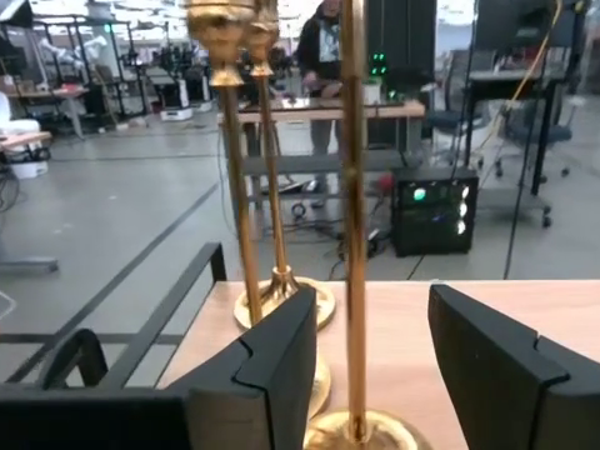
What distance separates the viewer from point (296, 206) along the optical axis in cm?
314.0

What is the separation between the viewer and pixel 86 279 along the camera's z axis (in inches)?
97.59

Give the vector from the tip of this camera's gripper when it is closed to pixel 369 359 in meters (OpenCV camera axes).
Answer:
(0.020, 0.054, 0.114)

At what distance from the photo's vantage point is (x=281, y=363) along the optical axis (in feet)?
0.220

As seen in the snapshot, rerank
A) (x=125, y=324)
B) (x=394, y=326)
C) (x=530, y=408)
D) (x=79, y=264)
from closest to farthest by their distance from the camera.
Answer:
1. (x=530, y=408)
2. (x=394, y=326)
3. (x=125, y=324)
4. (x=79, y=264)

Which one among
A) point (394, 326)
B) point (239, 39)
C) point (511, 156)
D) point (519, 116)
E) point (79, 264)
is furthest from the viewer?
point (511, 156)

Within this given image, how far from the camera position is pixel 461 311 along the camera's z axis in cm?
8.3

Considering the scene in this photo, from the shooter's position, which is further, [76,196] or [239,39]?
[76,196]

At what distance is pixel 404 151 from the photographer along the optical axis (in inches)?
104.66

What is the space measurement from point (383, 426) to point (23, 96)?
672.9 cm

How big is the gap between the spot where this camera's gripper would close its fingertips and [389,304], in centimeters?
17.0

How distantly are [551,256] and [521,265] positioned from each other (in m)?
0.242

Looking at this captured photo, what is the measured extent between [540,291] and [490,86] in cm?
273.8

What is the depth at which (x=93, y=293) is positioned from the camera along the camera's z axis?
7.647ft

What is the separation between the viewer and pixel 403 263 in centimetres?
238.1

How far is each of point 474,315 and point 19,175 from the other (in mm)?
5618

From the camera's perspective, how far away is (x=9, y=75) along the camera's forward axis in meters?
5.209

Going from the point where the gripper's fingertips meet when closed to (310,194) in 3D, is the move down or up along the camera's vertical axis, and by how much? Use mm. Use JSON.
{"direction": "up", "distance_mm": 237}

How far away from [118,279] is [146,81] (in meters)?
4.501

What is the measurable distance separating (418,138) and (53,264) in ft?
8.024

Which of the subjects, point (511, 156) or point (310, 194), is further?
point (511, 156)

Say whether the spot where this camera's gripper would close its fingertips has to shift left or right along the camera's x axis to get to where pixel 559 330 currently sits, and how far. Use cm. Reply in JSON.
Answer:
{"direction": "right", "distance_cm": 13.7}

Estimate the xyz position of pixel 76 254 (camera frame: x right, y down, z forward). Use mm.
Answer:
(-1489, 199, 2824)

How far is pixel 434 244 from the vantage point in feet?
8.022

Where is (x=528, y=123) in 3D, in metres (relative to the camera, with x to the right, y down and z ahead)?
(1.805, -0.807, 3.060)

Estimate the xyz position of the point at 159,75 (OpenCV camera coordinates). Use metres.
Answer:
(-2.027, -2.169, 6.058)
